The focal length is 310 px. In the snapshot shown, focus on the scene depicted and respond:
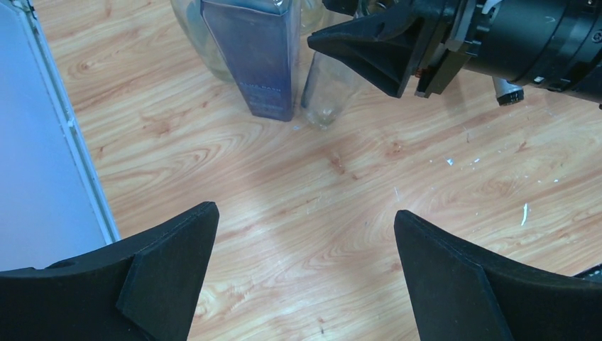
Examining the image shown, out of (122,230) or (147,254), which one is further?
(122,230)

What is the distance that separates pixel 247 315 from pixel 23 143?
369 millimetres

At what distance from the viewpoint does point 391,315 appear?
1.430 ft

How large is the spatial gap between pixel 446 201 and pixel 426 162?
64mm

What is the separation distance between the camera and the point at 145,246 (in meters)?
0.090

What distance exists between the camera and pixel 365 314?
435 millimetres

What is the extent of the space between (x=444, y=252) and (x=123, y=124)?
0.469 meters

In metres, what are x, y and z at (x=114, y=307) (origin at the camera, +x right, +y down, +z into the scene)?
(-0.046, 0.032, 0.073)

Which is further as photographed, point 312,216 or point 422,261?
point 312,216

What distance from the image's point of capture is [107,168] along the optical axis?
0.432 meters

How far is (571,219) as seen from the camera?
1.491ft

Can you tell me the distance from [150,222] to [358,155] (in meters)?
0.312

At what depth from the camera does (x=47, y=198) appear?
0.392 metres

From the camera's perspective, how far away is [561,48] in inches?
5.77

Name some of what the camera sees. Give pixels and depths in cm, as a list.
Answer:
- blue bottle [256, 57]: 23.6 cm

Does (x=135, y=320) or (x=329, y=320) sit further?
(x=329, y=320)

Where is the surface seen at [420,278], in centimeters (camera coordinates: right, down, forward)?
(4.2, 3.9, 11.2)

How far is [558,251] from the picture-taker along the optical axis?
1.479 ft
